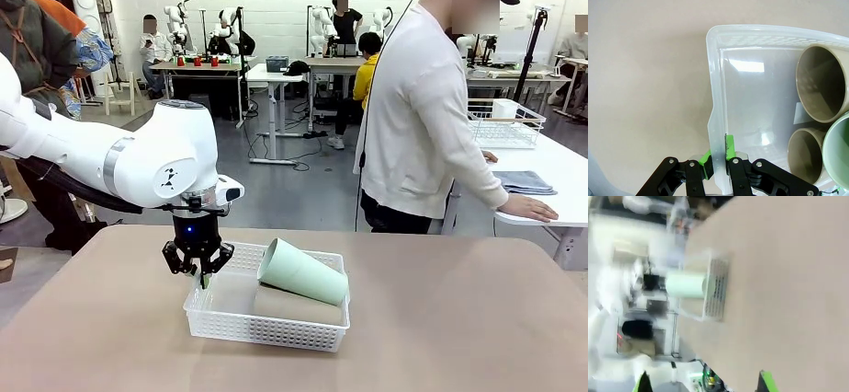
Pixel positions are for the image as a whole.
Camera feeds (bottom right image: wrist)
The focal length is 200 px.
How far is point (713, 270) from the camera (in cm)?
58.1
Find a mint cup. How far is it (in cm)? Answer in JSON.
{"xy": [685, 284], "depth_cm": 61.4}
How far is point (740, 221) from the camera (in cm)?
54.9
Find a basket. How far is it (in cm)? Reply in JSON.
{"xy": [713, 290], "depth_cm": 59.0}
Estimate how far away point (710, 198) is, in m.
1.867
